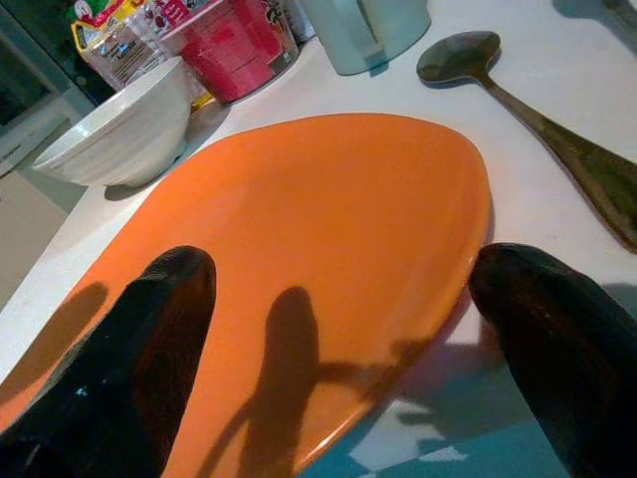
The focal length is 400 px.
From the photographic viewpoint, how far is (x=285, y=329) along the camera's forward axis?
13.2cm

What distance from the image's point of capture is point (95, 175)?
1.103 ft

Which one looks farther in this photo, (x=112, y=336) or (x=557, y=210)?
(x=557, y=210)

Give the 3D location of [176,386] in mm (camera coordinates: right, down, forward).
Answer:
(-27, 29, 75)

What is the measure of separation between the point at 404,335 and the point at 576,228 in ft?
0.192

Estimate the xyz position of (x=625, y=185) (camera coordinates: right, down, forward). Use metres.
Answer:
(0.087, -0.013, 0.112)

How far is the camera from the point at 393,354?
0.103 m

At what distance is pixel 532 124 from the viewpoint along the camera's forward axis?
5.96 inches

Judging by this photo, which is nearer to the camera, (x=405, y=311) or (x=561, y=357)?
(x=561, y=357)

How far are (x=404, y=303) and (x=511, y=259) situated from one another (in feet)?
0.113

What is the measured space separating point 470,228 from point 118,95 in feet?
1.446

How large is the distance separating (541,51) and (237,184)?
0.569ft

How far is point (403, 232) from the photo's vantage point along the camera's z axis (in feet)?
0.438

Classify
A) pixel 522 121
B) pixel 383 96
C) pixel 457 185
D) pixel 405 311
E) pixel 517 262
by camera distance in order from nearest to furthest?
pixel 517 262, pixel 405 311, pixel 457 185, pixel 522 121, pixel 383 96

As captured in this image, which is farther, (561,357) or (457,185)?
(457,185)

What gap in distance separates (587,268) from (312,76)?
0.300 metres

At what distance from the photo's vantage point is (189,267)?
8.6 centimetres

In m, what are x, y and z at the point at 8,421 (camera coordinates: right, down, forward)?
(-0.144, 0.087, 0.184)

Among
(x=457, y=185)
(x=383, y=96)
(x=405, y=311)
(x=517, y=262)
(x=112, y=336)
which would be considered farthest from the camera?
(x=383, y=96)

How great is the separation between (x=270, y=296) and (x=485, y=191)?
0.083 meters

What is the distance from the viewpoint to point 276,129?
23.4cm

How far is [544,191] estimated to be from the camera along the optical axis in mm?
127

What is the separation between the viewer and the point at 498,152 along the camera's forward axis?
0.497ft
